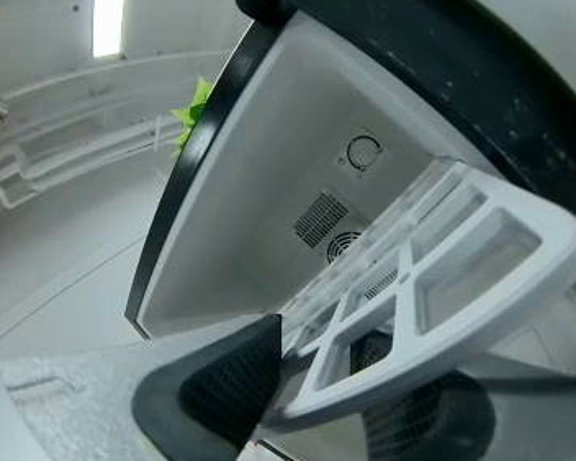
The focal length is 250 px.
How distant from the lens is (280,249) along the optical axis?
1.317 ft

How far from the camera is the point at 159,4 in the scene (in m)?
1.865

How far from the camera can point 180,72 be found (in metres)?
2.520

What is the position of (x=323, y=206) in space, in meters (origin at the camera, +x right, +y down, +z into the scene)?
(0.052, -0.035, 0.366)

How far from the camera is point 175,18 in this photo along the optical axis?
7.079ft

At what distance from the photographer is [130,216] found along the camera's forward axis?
2084mm

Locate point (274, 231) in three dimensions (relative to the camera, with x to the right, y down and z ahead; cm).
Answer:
(-2.2, 0.2, 38.8)

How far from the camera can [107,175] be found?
6.813 feet

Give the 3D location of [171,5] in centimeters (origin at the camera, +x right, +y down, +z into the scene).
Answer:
(-137.3, -236.9, 196.3)

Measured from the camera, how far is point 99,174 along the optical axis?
2039 millimetres

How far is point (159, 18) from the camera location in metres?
2.031

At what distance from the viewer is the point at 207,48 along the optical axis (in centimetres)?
282.0
